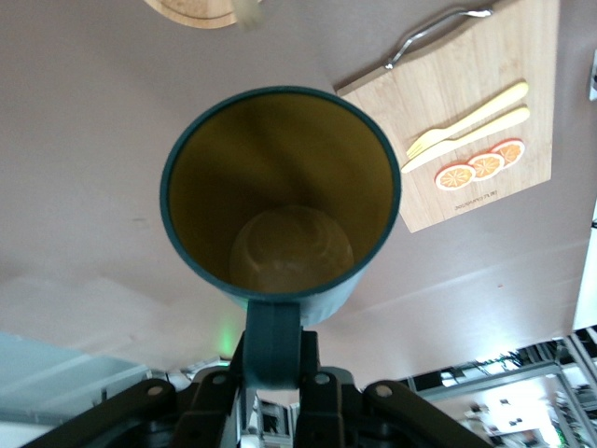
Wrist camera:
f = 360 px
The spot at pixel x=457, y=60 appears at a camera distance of 40.3 cm.
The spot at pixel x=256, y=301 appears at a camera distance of 11.8 cm.
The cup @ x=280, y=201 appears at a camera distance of 20.8 cm.
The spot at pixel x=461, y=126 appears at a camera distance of 46.8 cm.
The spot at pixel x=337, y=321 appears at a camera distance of 96.4 cm.
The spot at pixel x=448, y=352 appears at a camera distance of 130.9 cm.
